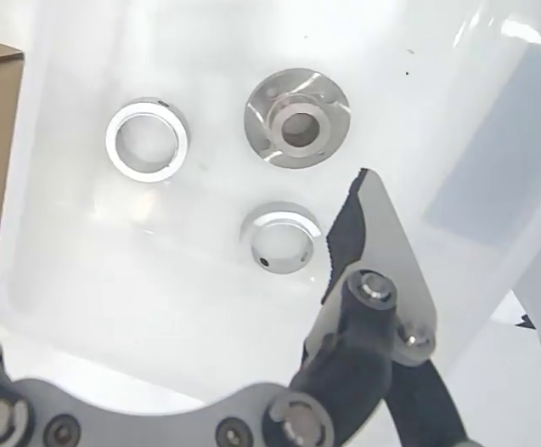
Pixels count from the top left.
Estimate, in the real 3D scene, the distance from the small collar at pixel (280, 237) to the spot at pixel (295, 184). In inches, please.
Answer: About 1.3 in.
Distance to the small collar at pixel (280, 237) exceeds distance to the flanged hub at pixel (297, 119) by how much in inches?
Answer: About 1.8 in.
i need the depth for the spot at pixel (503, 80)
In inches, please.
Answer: About 9.4 in.
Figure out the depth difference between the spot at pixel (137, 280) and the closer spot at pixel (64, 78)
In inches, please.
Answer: About 2.8 in.
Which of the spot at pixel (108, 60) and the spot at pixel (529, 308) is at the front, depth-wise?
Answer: The spot at pixel (108, 60).
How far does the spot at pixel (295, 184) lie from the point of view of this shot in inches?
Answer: About 10.2 in.
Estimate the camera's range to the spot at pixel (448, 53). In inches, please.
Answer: About 9.0 in.
